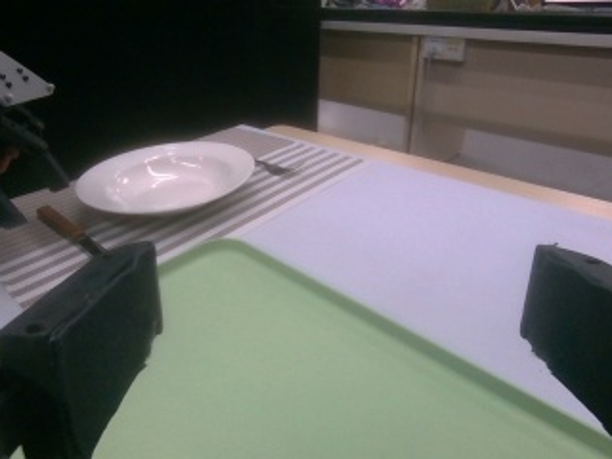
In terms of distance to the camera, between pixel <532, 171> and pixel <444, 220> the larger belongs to pixel <532, 171>.
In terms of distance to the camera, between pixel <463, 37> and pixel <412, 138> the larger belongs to pixel <412, 138>.
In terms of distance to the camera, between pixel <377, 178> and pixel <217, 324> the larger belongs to pixel <377, 178>.
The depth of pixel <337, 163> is 61.8 cm.
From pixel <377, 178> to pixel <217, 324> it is 33.0 cm.
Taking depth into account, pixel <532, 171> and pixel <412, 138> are 36.1 cm apart.
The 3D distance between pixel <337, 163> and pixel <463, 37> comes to 71.1 cm.
